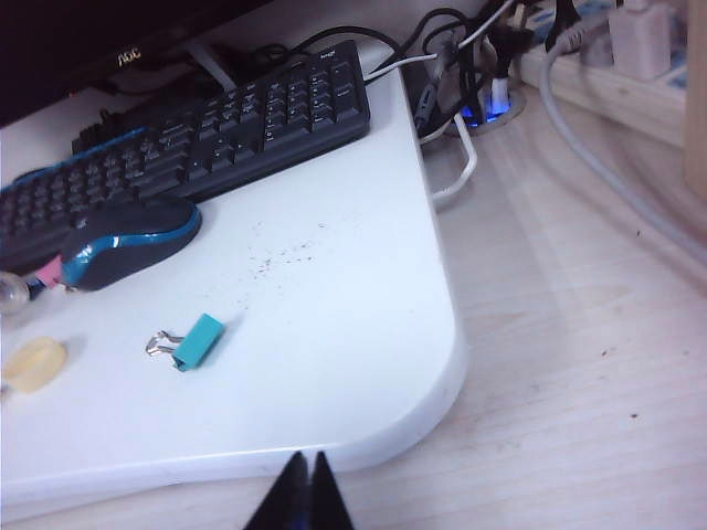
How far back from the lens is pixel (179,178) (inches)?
15 in
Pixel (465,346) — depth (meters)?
0.20 m
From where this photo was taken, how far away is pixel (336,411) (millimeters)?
191 mm
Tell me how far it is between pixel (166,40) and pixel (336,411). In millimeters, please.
390 mm
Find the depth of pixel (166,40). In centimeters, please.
44 cm
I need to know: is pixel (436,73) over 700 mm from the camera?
no
